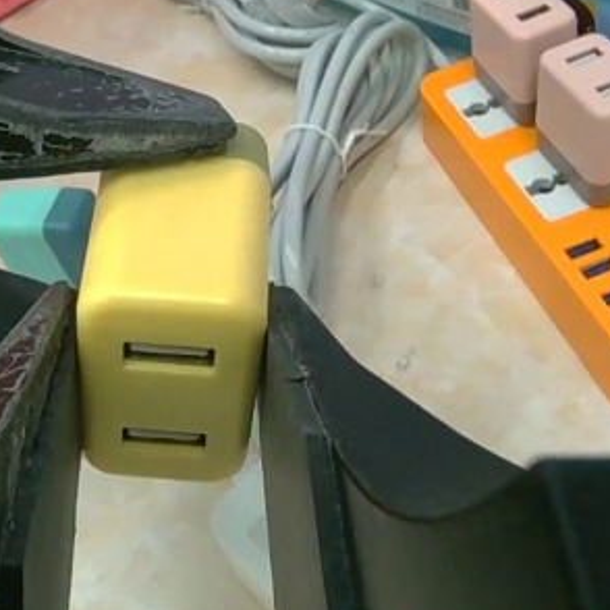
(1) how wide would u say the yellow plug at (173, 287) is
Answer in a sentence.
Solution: It measures about 2.5 cm.
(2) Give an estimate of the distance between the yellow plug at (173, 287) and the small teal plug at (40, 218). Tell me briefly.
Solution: 25.6 cm
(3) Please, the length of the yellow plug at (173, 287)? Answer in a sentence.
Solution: It measures roughly 4.7 cm.
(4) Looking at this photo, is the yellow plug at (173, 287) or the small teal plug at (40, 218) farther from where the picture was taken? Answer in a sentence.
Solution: The small teal plug is further away.
